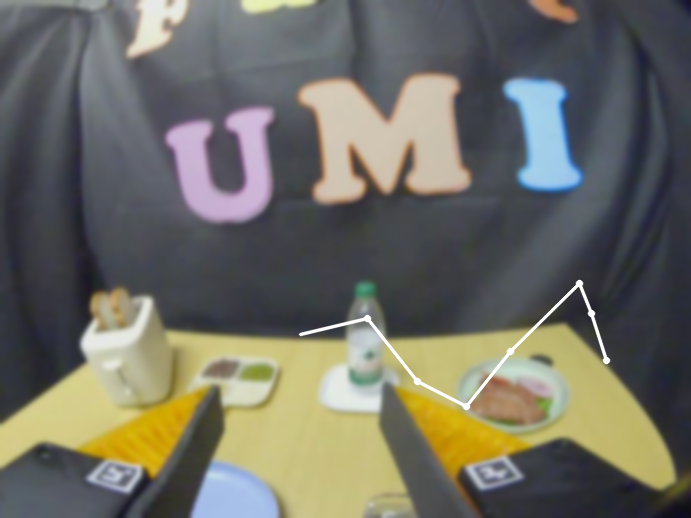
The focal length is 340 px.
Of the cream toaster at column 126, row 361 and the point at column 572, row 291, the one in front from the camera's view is the cream toaster at column 126, row 361.
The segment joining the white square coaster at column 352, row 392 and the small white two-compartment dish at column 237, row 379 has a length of 8.7in.
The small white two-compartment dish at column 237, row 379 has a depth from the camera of 22.9in.
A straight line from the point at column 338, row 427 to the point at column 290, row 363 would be 8.9in long.
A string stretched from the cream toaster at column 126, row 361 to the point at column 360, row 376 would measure 15.7in.
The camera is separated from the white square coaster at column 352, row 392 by 21.5in.
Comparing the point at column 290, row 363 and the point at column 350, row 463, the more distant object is the point at column 290, row 363.
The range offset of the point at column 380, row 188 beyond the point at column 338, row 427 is 8.7in.
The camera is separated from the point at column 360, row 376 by 20.4in.
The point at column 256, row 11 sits 24.1in from the camera.
